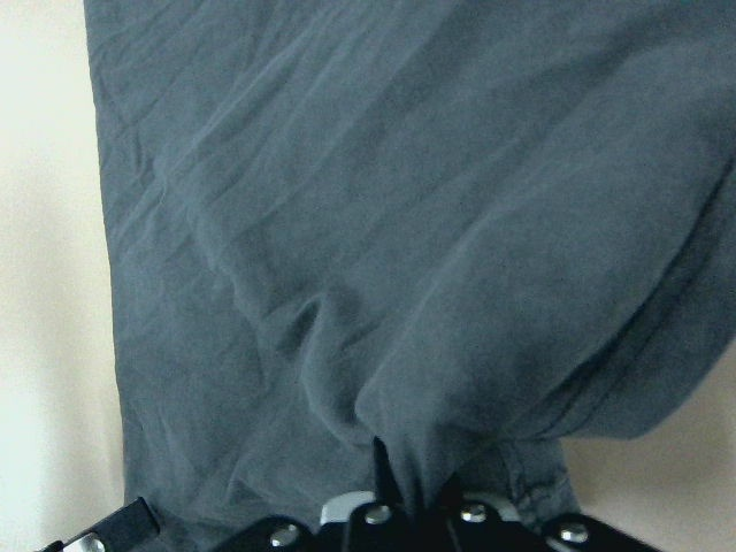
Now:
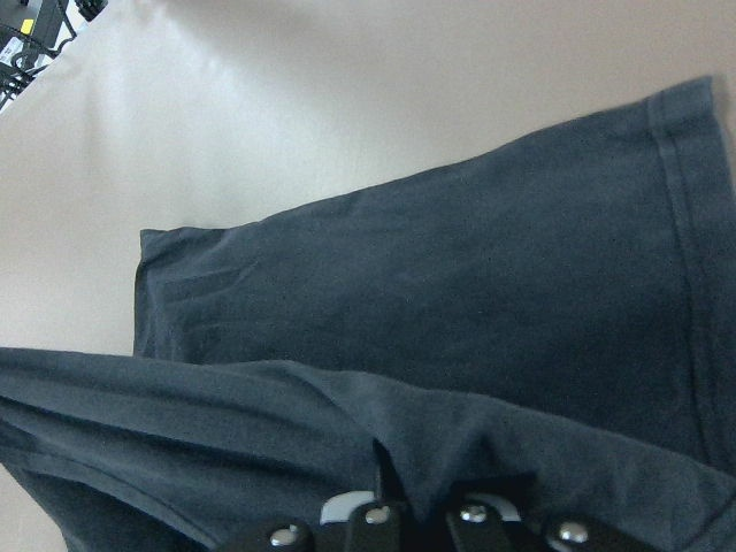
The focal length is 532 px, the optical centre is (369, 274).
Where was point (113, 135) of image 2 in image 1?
out of view
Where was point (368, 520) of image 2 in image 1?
on the gripper
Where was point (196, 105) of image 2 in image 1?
out of view
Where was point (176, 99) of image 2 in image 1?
out of view
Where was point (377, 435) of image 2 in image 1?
moved
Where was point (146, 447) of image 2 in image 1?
out of view
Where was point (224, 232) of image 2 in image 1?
out of view
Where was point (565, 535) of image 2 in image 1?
on the gripper
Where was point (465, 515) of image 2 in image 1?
on the gripper
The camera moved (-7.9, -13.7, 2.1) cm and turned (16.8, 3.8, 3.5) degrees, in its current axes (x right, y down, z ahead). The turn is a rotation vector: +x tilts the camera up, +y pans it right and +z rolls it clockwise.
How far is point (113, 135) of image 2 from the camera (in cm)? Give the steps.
Same point in image 1: out of view, so can't triangulate
Depth by eye ≈ 52.9 cm
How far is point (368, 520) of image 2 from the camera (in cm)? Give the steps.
Same point in image 1: it moves with the camera, so can't triangulate
Depth by eye ≈ 11.0 cm
